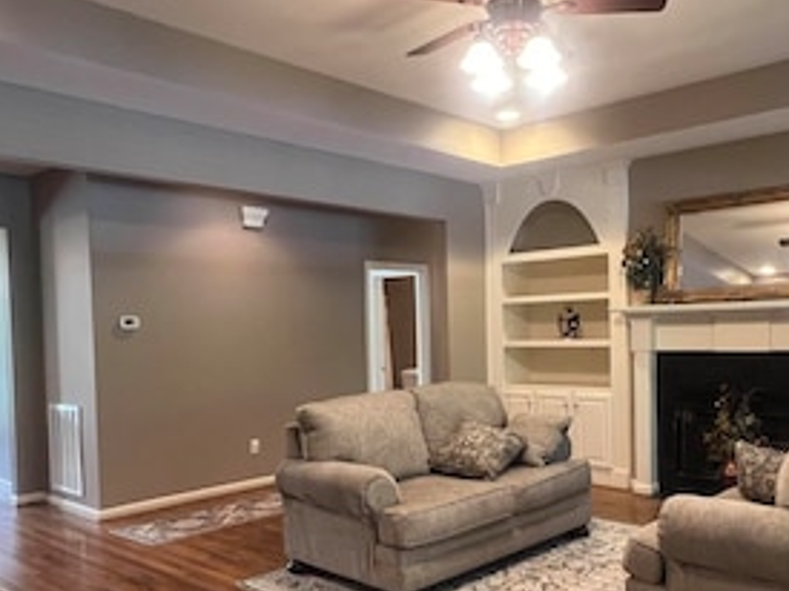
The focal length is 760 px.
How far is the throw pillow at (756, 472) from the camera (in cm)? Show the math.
Edges: (758, 443), (758, 504)
True span ~ 23.0 cm
Span in the image = 504 - 443 = 61 px
Distance from the camera = focal length * true span / span in the image = 760 * 23.0 / 61 = 286.6 cm
